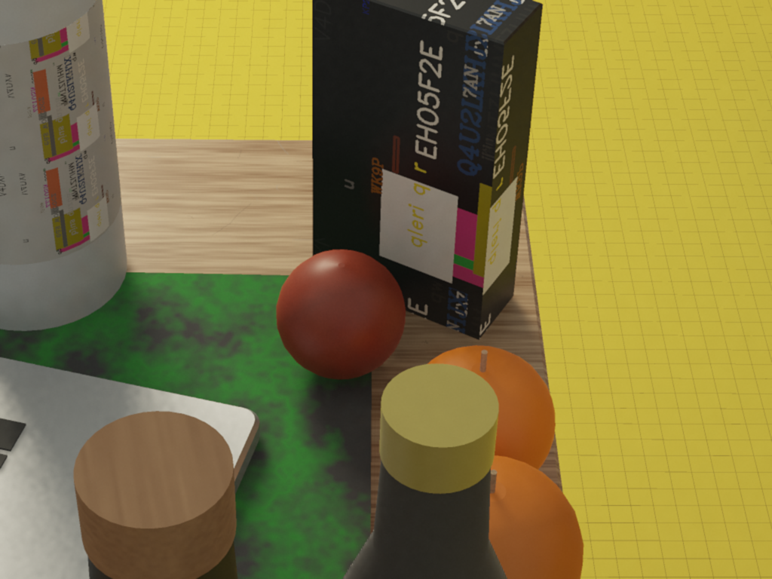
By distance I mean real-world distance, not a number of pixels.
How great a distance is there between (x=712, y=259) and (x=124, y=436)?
5.854 feet

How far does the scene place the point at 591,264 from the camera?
2046mm

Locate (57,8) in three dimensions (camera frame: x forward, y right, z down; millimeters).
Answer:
(693, -132, -113)

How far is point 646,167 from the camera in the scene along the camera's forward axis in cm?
219.1

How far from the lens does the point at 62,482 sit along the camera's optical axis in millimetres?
707

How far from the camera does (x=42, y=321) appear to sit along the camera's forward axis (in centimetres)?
79.0

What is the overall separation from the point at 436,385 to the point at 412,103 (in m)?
0.309

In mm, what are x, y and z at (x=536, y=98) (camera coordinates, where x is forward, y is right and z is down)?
(2300, 201, -255)

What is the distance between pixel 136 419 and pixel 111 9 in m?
2.171

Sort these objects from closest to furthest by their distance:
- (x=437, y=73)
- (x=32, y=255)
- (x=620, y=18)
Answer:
(x=437, y=73)
(x=32, y=255)
(x=620, y=18)

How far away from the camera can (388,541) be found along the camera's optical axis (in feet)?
1.503

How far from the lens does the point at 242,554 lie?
0.696 m

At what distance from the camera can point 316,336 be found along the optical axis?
73.8 cm

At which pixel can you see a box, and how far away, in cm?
[425,145], 74.4 cm

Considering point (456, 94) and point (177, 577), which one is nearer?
point (177, 577)

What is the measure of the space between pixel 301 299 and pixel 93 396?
0.100 metres

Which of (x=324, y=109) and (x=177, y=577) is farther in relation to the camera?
(x=324, y=109)

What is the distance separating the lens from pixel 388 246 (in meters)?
0.792
